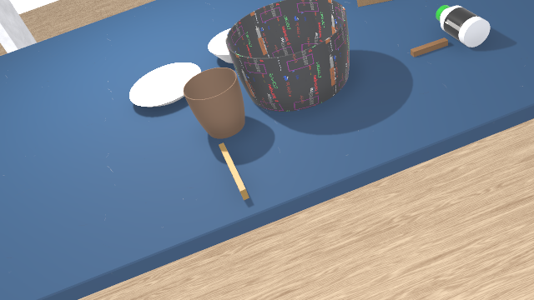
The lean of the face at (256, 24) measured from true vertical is 1 degree.
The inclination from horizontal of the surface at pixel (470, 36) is 90 degrees.
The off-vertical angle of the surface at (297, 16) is 2 degrees.
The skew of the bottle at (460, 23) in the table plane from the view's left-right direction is 74 degrees.
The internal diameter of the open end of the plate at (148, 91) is 149 mm.
